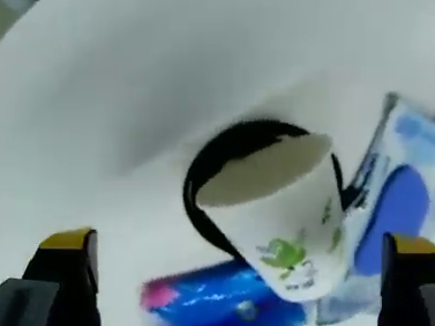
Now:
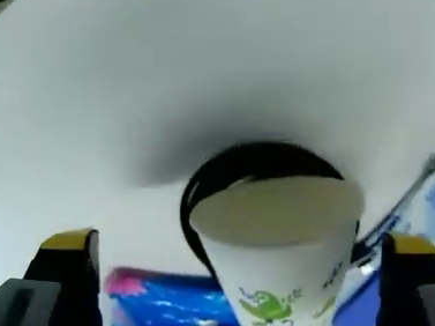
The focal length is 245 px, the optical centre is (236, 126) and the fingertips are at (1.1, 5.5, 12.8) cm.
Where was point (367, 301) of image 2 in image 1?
[376, 240]
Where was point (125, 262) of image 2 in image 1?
[154, 275]
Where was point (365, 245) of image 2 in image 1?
[354, 187]
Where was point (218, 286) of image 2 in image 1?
[242, 261]
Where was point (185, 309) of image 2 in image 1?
[220, 297]
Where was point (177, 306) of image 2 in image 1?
[212, 298]
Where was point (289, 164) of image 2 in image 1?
[264, 137]
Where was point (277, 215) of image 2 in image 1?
[266, 175]
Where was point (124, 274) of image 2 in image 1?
[155, 286]
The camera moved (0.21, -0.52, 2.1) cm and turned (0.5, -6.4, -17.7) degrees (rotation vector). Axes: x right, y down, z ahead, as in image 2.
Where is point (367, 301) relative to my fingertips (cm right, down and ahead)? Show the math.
Same point in image 1: (376, 240)
Lens distortion: too large to triangulate
Estimated depth ≈ 14.2 cm
Right of the camera ≈ 10.8 cm
Down from the camera ≈ 14.4 cm
Offset = (right, down, depth) - fingertips = (10.8, 14.4, 14.2) - (1.1, 5.5, 12.8) = (9.7, 8.9, 1.4) cm
Between the fingers? no
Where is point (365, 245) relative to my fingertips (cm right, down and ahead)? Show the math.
Same point in image 1: (354, 187)
Lens distortion: too large to triangulate
Estimated depth ≈ 14.3 cm
Right of the camera ≈ 9.2 cm
Down from the camera ≈ 8.5 cm
Offset = (right, down, depth) - fingertips = (9.2, 8.5, 14.3) - (1.1, 5.5, 12.8) = (8.1, 3.0, 1.5) cm
Between the fingers? no
